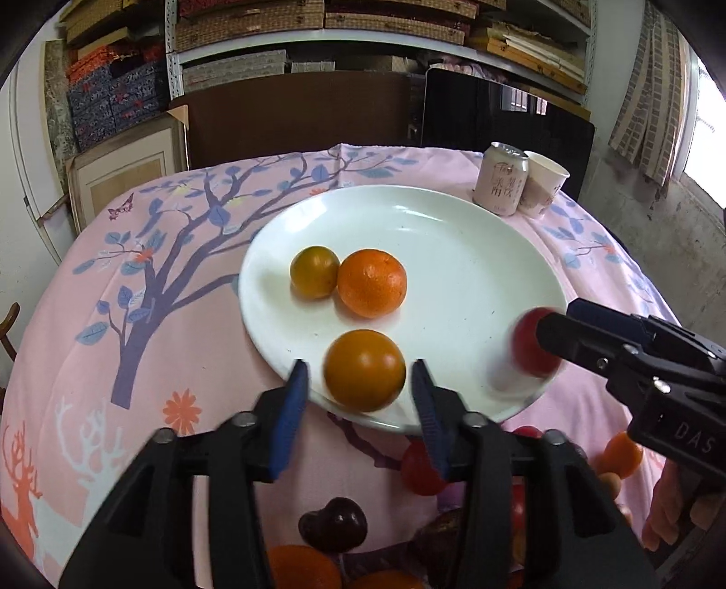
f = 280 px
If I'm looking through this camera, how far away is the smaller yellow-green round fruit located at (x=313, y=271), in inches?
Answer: 7 in.
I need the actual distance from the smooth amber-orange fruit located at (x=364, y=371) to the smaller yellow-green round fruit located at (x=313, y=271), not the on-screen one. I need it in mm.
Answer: 96 mm.
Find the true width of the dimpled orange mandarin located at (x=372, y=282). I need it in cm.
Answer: 5 cm.
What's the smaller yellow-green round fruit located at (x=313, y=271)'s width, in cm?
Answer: 3 cm.
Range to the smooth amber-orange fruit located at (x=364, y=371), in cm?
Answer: 11 cm.
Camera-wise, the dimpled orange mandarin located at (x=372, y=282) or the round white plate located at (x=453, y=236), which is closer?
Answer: The dimpled orange mandarin.
